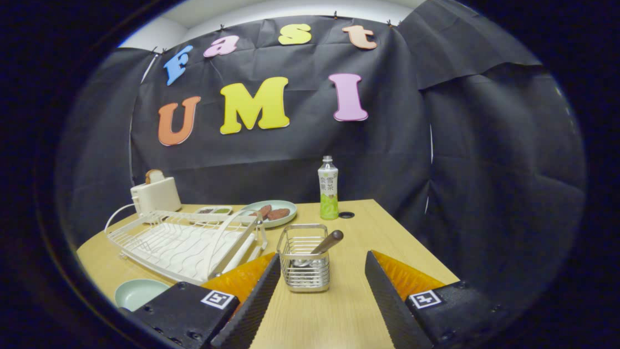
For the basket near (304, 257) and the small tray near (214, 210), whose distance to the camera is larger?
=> the small tray
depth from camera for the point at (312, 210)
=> about 0.607 m
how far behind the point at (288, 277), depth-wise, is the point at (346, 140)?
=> about 0.566 m
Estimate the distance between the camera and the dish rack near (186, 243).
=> about 0.339 m
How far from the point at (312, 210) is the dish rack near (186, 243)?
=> about 0.430 m
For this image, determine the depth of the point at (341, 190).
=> about 0.826 m
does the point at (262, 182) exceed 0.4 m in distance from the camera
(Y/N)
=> Y
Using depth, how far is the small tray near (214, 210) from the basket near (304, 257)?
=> about 0.570 m
